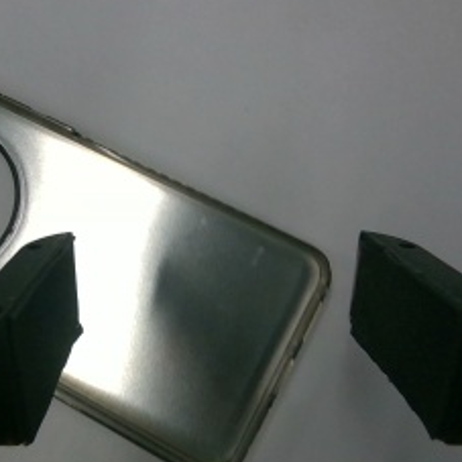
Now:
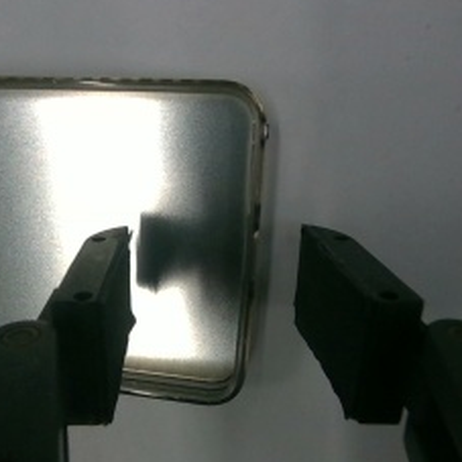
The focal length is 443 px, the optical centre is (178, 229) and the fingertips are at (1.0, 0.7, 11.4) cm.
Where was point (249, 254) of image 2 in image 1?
[277, 374]
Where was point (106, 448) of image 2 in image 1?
out of view
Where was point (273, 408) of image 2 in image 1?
out of view
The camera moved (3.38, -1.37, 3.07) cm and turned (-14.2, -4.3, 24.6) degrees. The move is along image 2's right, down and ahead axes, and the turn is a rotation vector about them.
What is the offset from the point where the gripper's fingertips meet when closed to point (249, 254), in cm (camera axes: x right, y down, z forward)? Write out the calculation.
In image 1: (277, 374)
Lens distortion: small
Without the rotation = (277, 374) rotated by (14.2, 4.3, -24.6) degrees = (336, 205)
Parallax in x = 336 - 249 = 87 px
Pixels from centre = 336 - 178 = 158 px
Depth = (focal length · move right - pixels from centre · move ahead) / parallax = (443 · 3.38 - 158 · 3.07) / 87 = (1497.34 - 485.06) / 87 = 1012.28 / 87 = 11.6 cm
Right of the camera = (x - centre x) · depth / focal length = (249 - 178) · 11.6 / 443 = 1.9 cm
Down from the camera = (y - centre y) · depth / focal length = (254 - 229) · 11.6 / 443 = 0.7 cm
From the fingertips = (right, down, depth) - fingertips = (1.9, 0.7, 11.6) - (1.0, 0.7, 11.4) = (0.9, 0.0, 0.2) cm
Is that point where the fingertips would close? yes
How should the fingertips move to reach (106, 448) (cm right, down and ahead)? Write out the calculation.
In image 1: out of view, so can't triangulate
Depth by eye ≈ 13.3 cm
Right of the camera = (x - centre x) · depth / focal length = (106 - 178) · 13.3 / 443 = -2.2 cm
Down from the camera = (y - centre y) · depth / focal length = (448 - 229) · 13.3 / 443 = 6.6 cm
From the fingertips = (right, down, depth) - fingertips = (-2.2, 6.6, 13.3) - (1.0, 0.7, 11.4) = (-3.2, 5.9, 1.9) cm
Is that point where the fingertips would close? no
